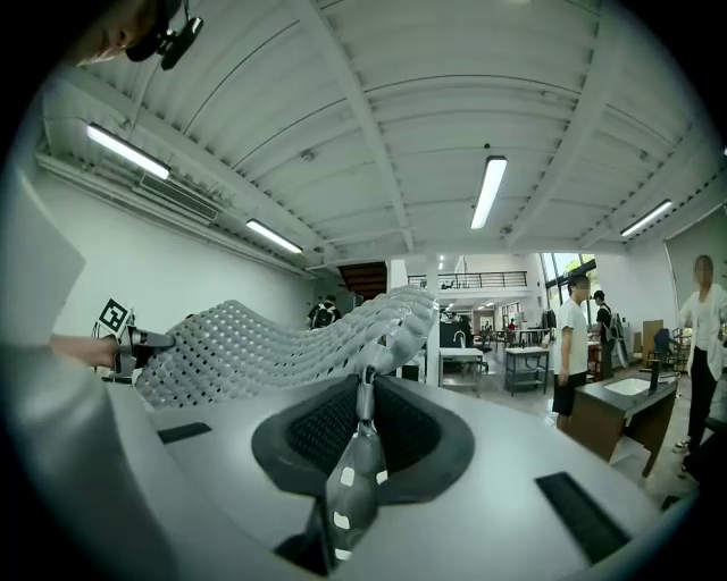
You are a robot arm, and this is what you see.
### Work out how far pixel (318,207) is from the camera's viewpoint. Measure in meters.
2.37 m

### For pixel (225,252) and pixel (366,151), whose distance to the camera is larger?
pixel (225,252)

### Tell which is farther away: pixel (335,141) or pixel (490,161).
pixel (335,141)

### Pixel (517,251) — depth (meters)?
2.70 m

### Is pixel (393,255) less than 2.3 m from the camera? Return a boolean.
false

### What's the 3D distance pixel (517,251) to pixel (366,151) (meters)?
3.28 m

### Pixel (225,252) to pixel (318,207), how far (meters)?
2.18 m

